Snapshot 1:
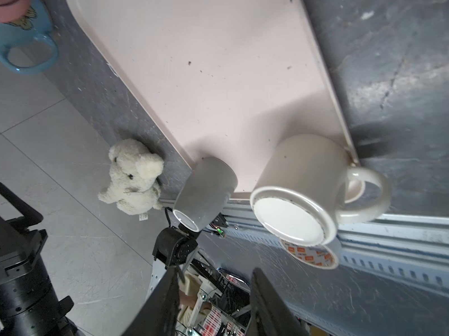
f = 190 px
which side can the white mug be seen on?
right

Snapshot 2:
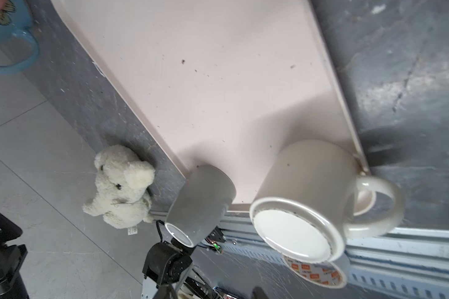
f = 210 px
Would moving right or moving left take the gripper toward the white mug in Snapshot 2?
right

